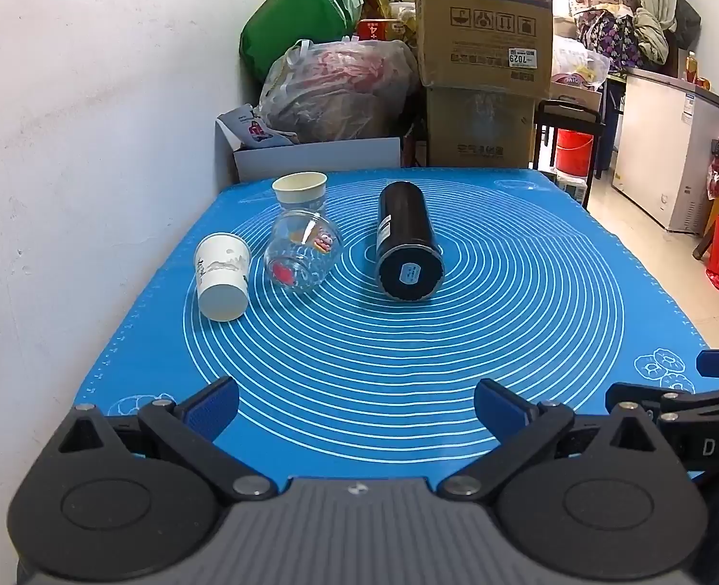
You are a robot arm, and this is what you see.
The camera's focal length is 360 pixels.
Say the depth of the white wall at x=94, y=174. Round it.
approx. 33 cm
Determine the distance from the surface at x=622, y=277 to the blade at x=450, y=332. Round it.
not in the image
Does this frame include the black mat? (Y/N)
N
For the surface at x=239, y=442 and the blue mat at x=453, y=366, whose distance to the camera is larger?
the blue mat at x=453, y=366
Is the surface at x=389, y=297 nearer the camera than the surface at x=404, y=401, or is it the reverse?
the surface at x=404, y=401
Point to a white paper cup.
x=222, y=276
